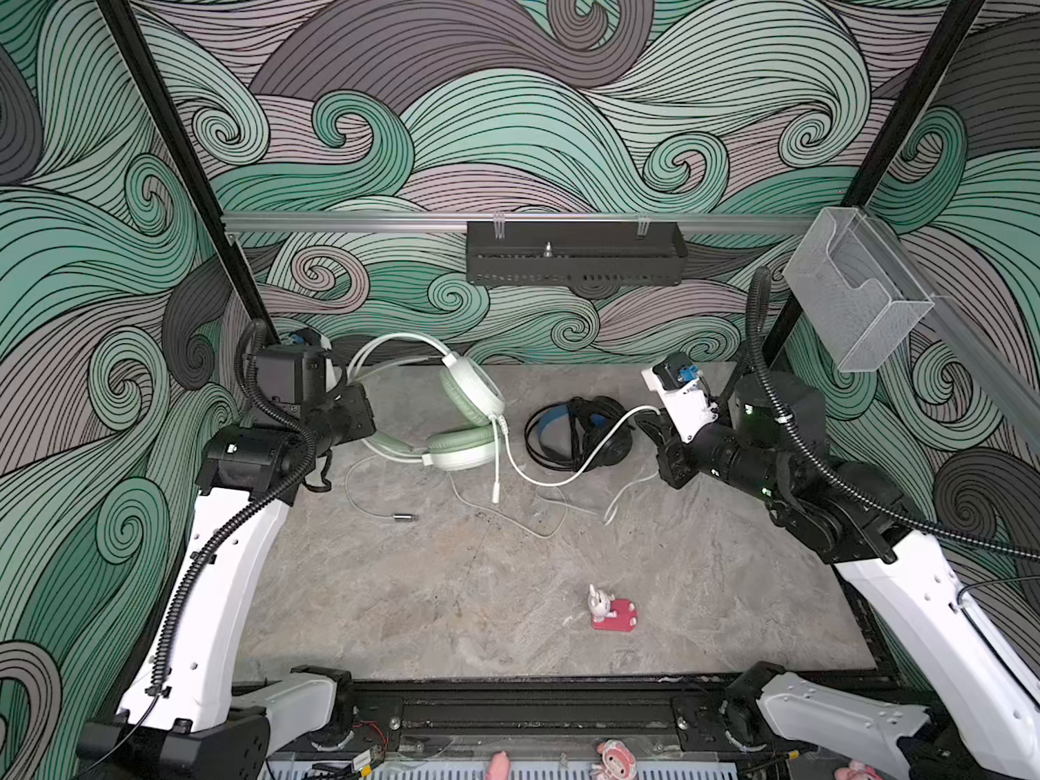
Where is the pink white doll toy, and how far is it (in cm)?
(615, 769), 68.5 cm
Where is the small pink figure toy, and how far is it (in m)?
(498, 769), 0.705 m
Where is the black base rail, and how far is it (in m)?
(707, 705), 0.759 m
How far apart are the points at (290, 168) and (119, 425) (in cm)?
52.9
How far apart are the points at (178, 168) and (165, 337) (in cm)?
30.3
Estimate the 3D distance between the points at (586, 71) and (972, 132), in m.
0.577
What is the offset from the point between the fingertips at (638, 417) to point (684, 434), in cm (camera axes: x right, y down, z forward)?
2.1, 1.7, -10.3
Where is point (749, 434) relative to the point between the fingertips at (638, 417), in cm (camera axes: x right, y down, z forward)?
5.1, 1.3, -18.4
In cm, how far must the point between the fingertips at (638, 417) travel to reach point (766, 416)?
21.3
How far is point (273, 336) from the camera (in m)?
1.197
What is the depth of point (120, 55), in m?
0.758
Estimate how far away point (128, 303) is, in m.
0.764
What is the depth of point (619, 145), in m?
0.893
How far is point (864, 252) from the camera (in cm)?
89.2
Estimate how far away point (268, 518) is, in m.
0.434
